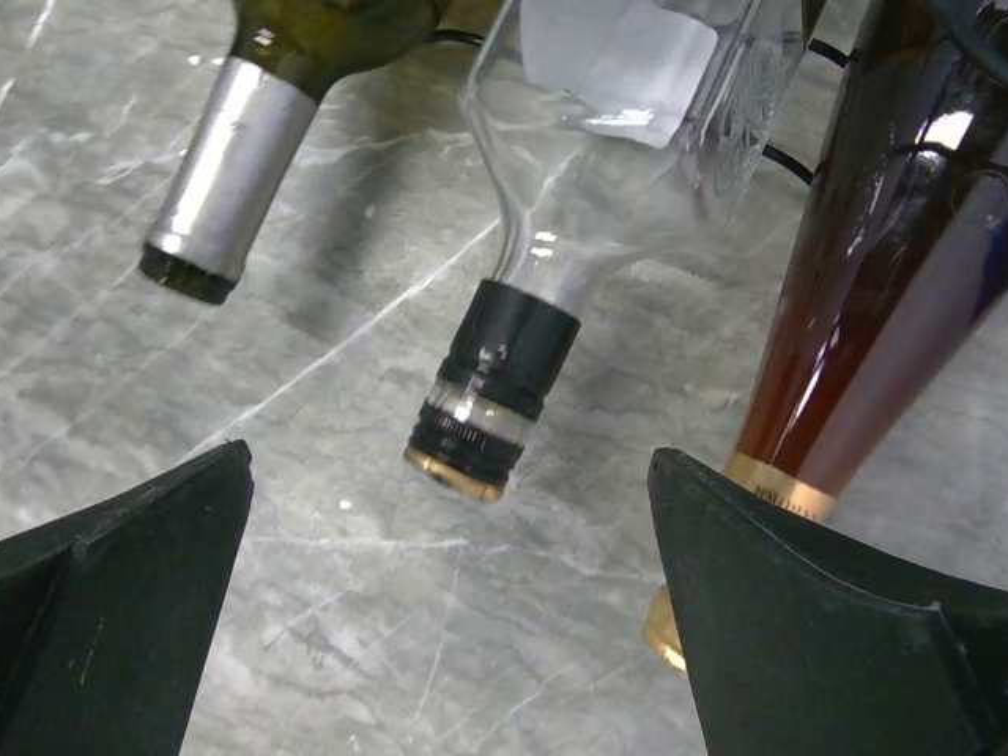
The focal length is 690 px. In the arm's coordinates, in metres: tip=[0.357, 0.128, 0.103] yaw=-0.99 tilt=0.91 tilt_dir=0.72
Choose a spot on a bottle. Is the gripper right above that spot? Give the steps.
Bottle: pixel (309, 40)
Spot straight below the gripper: (464, 452)
Offset right in the image ~ -0.046 m
Offset up in the image ~ 0.114 m
Image right, in the arm's axes = (cos(yaw), sin(yaw)) = (cos(-0.99), sin(-0.99)) = (0.549, -0.836)
Image up, in the arm's axes = (-sin(yaw), cos(yaw)) = (0.836, 0.549)
Move = offset right * image right + offset up * image up = -0.046 * (0.549, -0.836) + 0.114 * (0.836, 0.549) = (0.070, 0.101) m
Goal = tip + move = (0.357, 0.128) + (0.070, 0.101) = (0.427, 0.229) m
Length of the move = sqrt(0.070**2 + 0.101**2) = 0.123 m
Lined up (within 0.02 m)? 0.123 >= 0.02, so no
